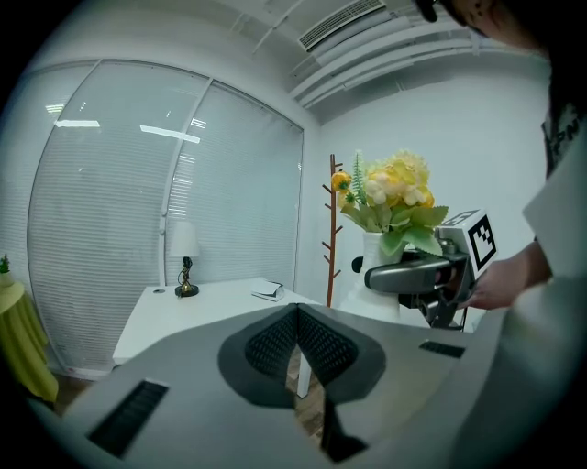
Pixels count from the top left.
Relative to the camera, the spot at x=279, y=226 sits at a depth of one thousand one hundred fifty-three millimetres.
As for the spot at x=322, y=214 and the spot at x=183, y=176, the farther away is the spot at x=322, y=214.
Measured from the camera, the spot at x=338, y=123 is one thousand two hundred ninety-two millimetres away.
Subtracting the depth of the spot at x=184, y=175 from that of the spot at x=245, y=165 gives two hundred sixty-three millimetres.
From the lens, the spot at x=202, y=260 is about seven hundred sixty-two millimetres away.
